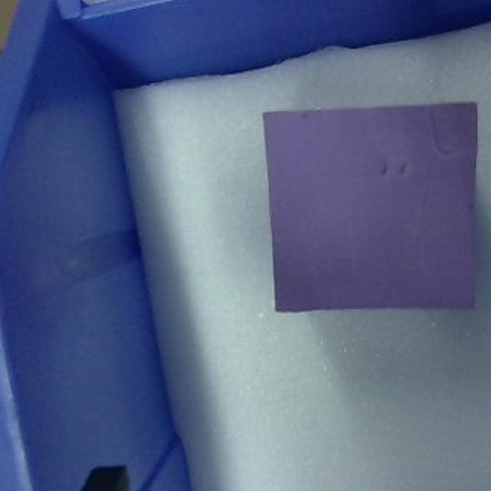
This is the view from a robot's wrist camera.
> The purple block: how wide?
2.2 in
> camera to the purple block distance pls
7.6 in
